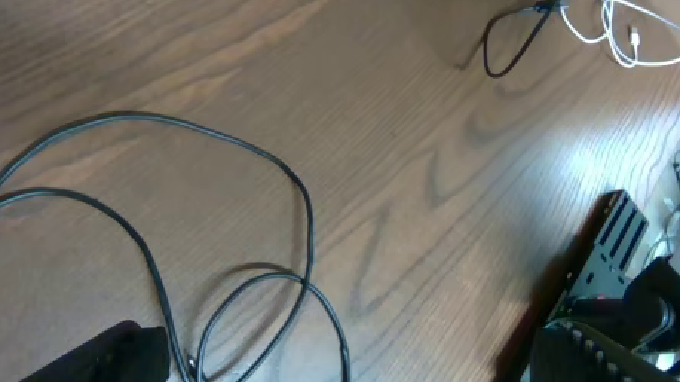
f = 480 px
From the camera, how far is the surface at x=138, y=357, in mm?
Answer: 92 millimeters.
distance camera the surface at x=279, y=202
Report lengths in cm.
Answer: 41.6 centimeters.
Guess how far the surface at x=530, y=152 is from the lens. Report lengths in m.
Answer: 0.560 meters.
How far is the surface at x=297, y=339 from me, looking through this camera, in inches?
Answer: 15.7 inches.
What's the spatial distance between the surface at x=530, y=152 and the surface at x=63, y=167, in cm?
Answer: 47.3 centimeters.
